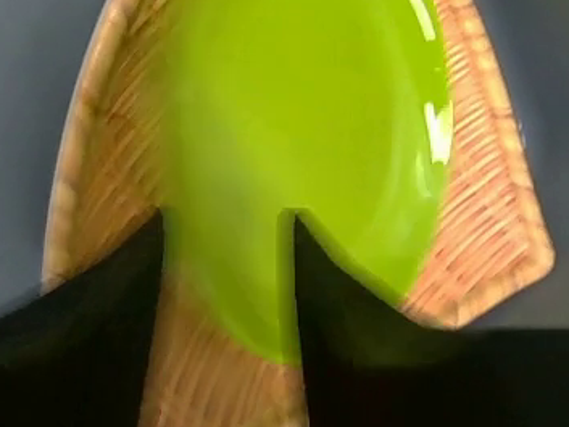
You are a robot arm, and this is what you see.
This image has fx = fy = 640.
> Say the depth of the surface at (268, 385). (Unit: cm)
22.8 centimetres
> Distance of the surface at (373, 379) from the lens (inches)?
2.0 inches
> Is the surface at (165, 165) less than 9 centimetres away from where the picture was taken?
no
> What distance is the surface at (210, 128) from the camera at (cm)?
20.1 centimetres
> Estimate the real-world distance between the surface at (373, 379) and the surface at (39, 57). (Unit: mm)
170 millimetres
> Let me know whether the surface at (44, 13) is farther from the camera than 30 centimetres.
no
